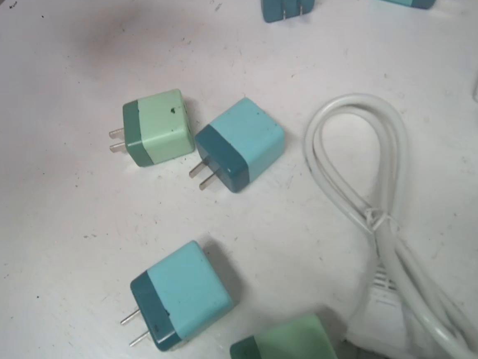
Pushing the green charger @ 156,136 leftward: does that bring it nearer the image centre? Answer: No.
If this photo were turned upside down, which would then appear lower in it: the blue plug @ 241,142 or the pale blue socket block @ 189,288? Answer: The blue plug.
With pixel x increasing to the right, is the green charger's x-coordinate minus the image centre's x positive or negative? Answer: Negative.
